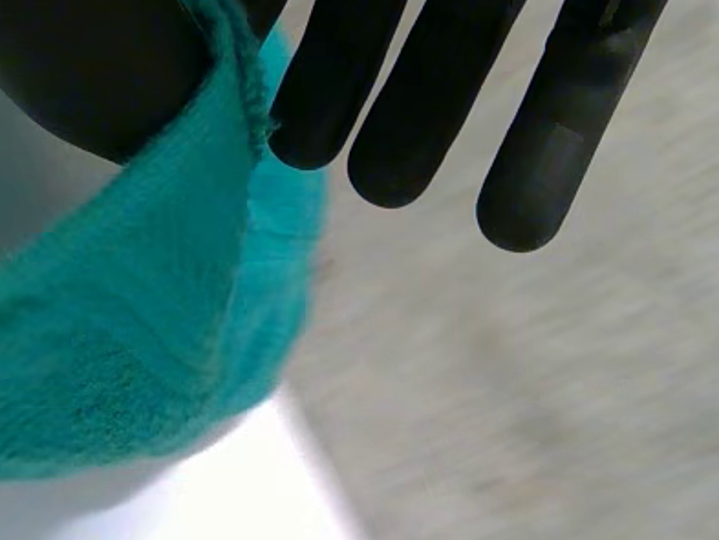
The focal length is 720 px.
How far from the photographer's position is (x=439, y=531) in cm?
53.7

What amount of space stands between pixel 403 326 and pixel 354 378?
0.055 meters

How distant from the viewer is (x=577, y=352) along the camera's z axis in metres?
0.513

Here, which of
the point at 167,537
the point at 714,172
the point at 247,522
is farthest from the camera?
the point at 714,172

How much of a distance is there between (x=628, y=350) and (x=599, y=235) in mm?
80

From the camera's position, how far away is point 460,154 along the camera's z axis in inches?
21.06

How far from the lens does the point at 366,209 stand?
0.555m

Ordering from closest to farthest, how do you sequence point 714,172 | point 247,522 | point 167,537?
point 167,537
point 247,522
point 714,172

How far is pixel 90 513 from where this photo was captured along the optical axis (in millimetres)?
305

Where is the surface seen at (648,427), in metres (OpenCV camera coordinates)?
(0.191, 0.104, 0.501)

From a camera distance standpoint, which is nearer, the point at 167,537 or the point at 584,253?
the point at 167,537

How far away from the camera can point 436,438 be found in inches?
21.22

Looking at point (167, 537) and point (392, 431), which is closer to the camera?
point (167, 537)

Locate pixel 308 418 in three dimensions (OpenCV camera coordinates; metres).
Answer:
(-0.040, 0.114, 0.564)

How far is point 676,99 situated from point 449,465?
0.298 meters

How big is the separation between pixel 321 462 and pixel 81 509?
0.275 meters

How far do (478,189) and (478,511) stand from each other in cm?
23.0

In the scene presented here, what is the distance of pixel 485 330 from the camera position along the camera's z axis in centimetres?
53.0

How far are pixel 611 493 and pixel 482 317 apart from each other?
14.3 cm

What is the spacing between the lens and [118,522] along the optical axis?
31.8 centimetres

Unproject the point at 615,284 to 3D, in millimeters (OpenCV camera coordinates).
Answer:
(173, 9, 506)

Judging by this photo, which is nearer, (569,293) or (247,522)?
(247,522)

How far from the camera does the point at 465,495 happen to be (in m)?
0.533
